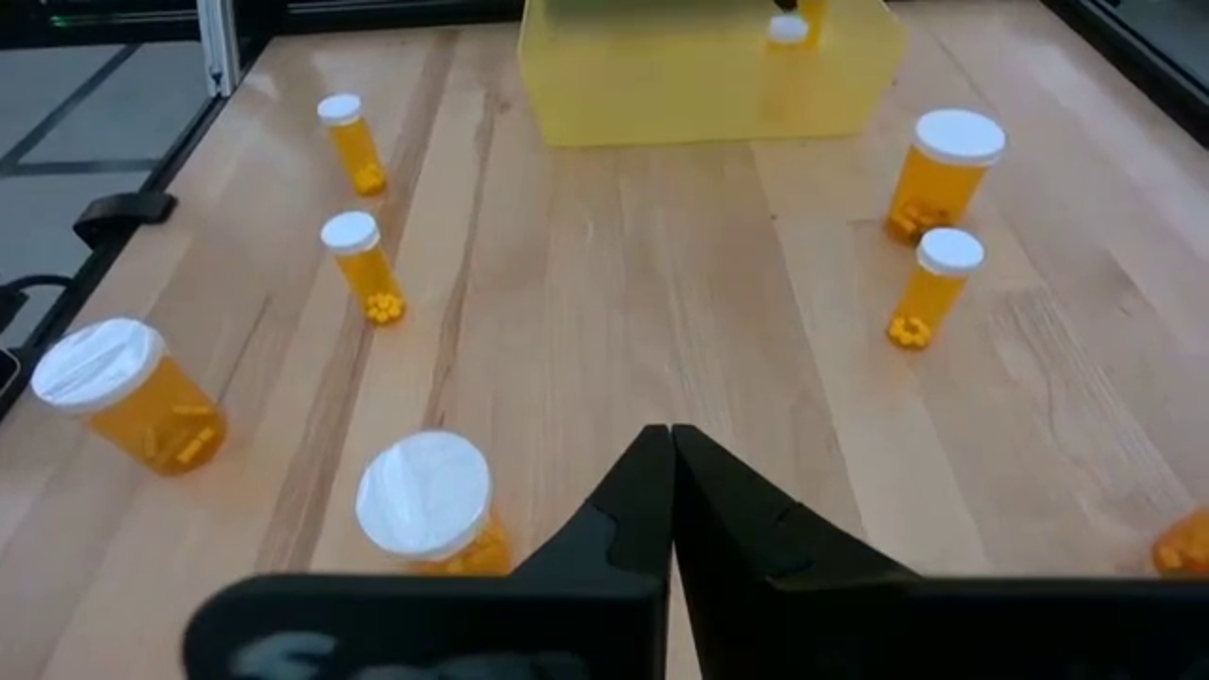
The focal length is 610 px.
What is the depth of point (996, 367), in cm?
30.4
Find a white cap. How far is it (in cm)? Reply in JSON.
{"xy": [102, 359], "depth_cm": 24.7}
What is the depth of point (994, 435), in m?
0.280
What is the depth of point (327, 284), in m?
0.364
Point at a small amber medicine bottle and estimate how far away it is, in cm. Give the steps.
Location: (425, 516)
Edge pixels: (364, 529), (490, 496)
Size in pixels = √((490 - 364)² + (529 - 496)²) = 130 px
True size ≈ 4.2 cm
Distance = focal length · true size / size in pixels = 610 · 4.2 / 130 = 19.7 cm
